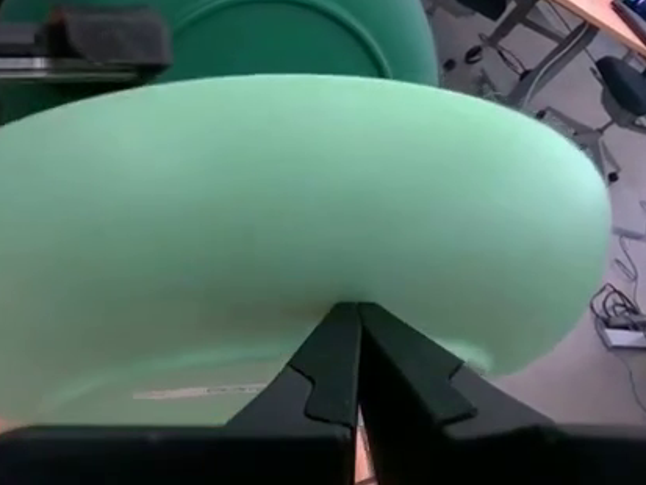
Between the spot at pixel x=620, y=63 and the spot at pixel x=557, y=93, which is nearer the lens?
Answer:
spot at pixel x=620, y=63
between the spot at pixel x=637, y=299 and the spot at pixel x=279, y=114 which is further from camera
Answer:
spot at pixel x=637, y=299
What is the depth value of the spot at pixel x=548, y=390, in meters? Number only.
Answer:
1.86
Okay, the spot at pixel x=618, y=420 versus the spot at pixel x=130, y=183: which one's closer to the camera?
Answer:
spot at pixel x=130, y=183
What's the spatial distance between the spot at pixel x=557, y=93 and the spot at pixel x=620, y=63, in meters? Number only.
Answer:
0.53
